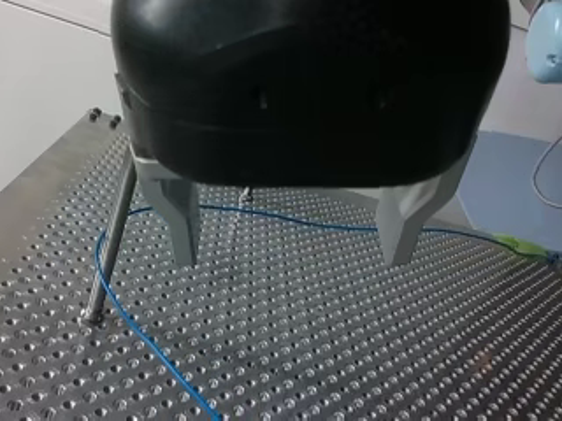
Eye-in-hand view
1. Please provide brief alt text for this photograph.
Gripper above a perforated metal surface
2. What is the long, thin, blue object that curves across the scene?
A cable or cord
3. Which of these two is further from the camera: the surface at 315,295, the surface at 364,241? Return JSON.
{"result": "surface at 364,241"}
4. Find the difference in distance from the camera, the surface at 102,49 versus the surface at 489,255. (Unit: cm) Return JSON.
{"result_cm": 35.6}
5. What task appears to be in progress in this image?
Possibly handling or routing a cable
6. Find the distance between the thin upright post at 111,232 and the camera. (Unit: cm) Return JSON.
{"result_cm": 37.2}
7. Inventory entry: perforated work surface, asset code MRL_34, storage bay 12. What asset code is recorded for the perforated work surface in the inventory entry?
The recorded asset code is MRL_34.
